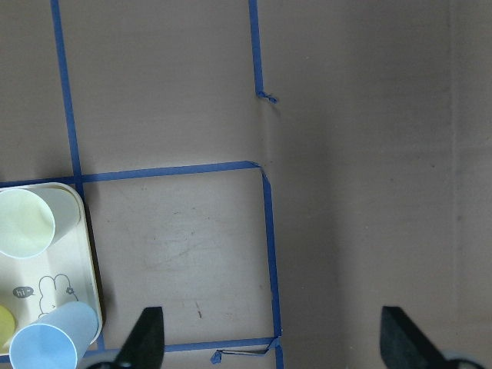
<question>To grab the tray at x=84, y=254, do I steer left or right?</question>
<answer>My answer: left.</answer>
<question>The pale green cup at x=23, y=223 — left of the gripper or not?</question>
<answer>Yep.</answer>
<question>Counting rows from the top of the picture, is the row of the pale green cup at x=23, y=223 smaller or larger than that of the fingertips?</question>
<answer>The row number is smaller for the pale green cup at x=23, y=223.</answer>
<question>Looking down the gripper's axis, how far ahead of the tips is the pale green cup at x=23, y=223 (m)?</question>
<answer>0.297 m or so.</answer>
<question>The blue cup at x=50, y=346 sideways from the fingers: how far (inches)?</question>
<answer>Roughly 10.4 in left.</answer>
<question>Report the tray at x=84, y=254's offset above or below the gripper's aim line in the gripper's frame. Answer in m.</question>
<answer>It's 0.067 m down in the gripper's frame.</answer>
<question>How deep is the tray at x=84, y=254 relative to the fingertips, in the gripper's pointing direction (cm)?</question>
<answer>30.0 cm along the approach axis.</answer>
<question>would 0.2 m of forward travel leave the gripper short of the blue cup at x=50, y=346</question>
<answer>Yep.</answer>
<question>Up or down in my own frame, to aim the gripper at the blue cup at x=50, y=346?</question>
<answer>Go down.</answer>
